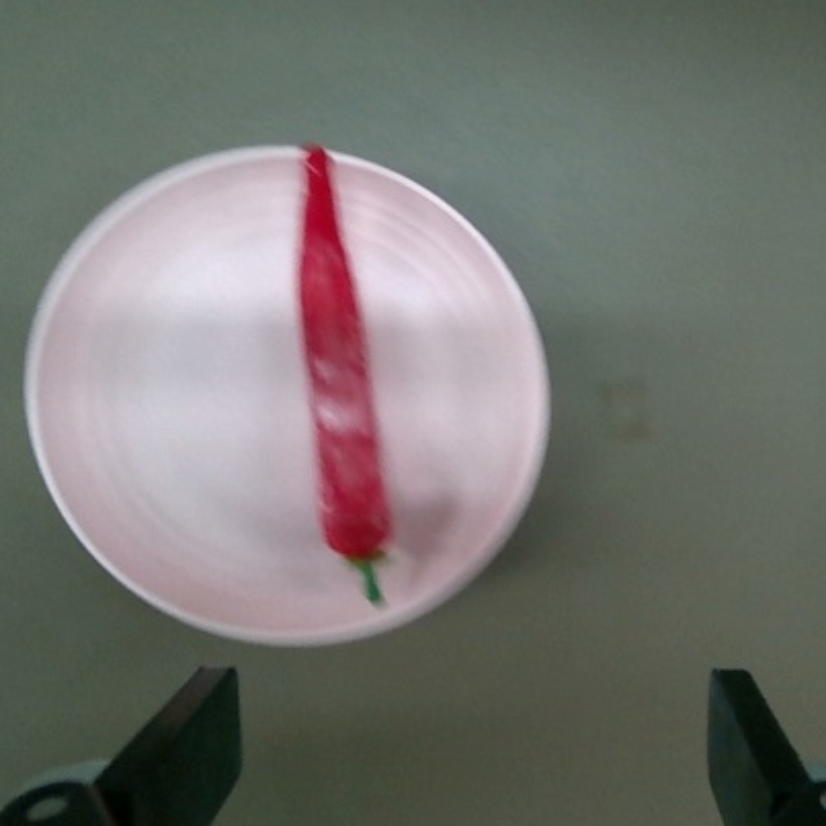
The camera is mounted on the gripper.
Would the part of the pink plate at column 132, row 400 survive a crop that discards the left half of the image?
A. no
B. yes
A.
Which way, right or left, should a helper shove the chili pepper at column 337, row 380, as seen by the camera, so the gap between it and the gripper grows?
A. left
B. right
A.
